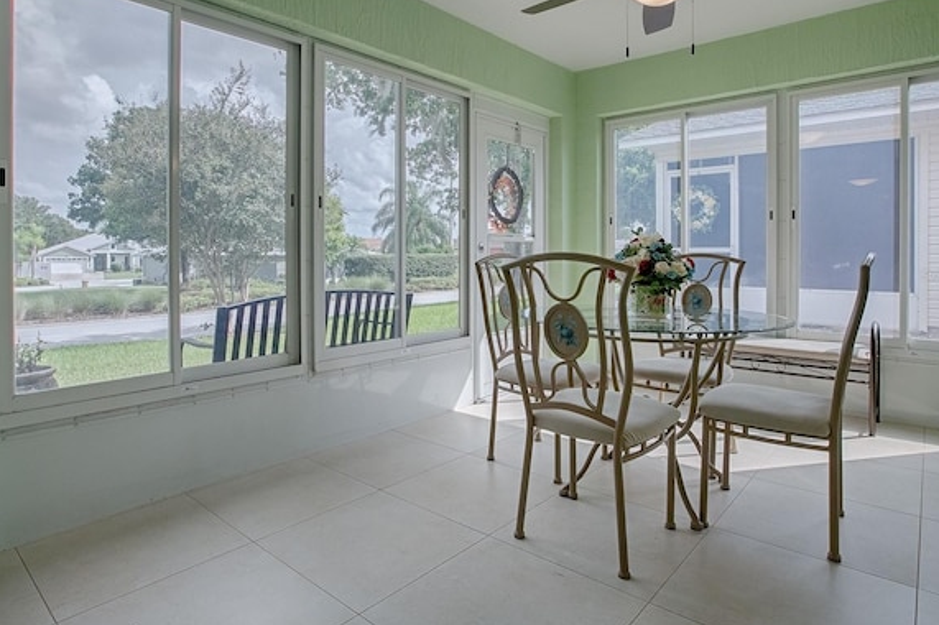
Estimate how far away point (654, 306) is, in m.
2.605
